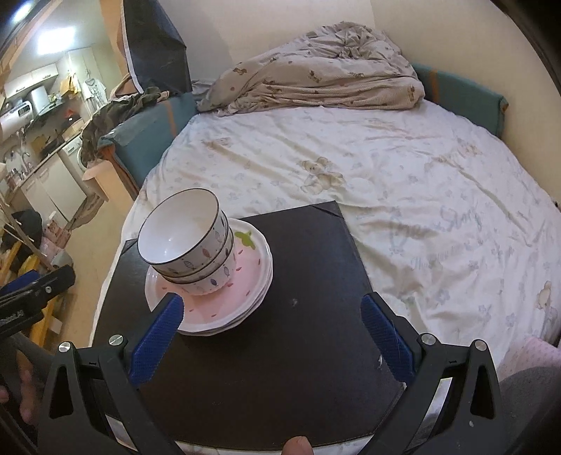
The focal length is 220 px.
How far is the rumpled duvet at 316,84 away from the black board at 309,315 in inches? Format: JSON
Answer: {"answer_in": 39.7}
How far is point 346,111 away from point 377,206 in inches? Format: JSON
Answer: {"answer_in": 24.3}
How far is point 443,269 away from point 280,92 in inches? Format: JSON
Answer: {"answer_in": 40.2}
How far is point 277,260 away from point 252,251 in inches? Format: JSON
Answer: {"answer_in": 1.7}
